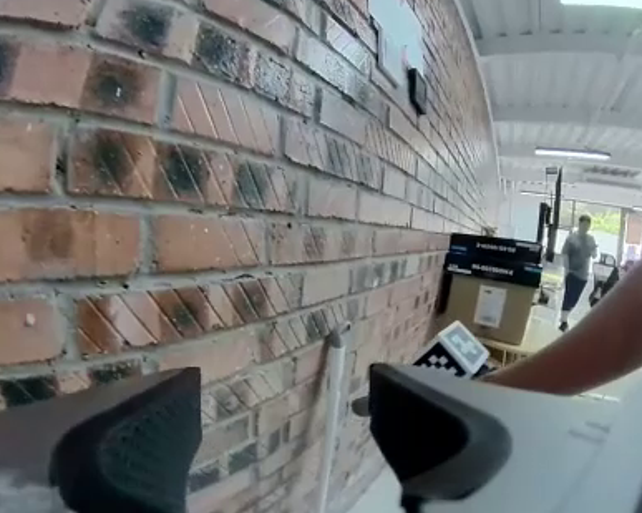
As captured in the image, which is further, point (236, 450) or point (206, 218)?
point (236, 450)

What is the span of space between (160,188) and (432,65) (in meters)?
0.83

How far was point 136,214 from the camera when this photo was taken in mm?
154

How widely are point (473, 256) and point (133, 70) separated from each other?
3.596 ft

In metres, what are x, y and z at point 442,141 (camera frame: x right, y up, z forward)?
(0.399, 0.361, 0.742)

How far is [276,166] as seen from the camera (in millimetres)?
251

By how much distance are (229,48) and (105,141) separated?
144 mm

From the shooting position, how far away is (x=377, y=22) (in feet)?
1.18

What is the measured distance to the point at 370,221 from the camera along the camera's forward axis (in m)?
0.43

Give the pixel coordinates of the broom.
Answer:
(327, 455)

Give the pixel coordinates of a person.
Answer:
[578, 258]

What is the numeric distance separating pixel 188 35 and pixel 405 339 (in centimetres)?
81.1

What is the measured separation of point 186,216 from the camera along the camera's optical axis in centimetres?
18.6

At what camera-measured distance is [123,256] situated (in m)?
0.15

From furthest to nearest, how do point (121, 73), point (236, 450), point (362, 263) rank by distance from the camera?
point (362, 263)
point (236, 450)
point (121, 73)

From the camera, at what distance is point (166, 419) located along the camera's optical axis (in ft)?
0.20

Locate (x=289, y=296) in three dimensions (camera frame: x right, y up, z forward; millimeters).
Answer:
(-38, -49, 303)

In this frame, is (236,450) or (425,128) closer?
(236,450)

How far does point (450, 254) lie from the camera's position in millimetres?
983
